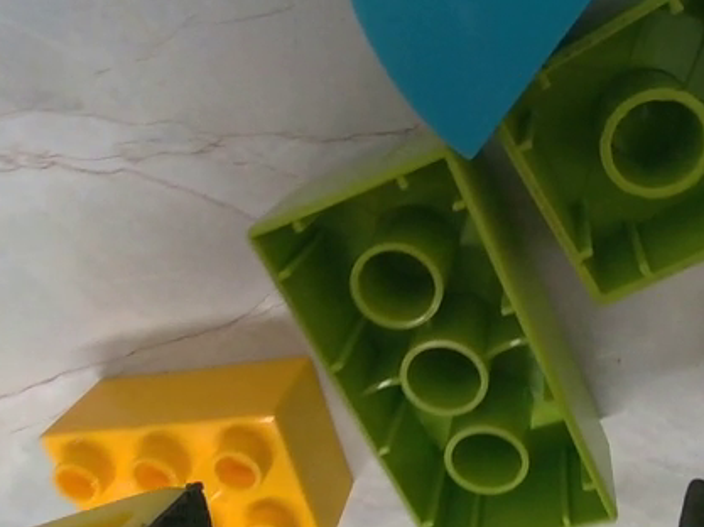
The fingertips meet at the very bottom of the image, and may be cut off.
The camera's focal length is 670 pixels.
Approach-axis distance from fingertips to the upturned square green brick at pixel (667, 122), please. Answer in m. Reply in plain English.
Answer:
Measured along the approach axis, the fingertips are short of the upturned square green brick at pixel (667, 122) by 0.020 m.
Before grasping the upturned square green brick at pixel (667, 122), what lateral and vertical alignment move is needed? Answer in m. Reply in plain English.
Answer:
The end effector points straight at the upturned square green brick at pixel (667, 122) after shifting 0.030 m to the right and 0.051 m up.
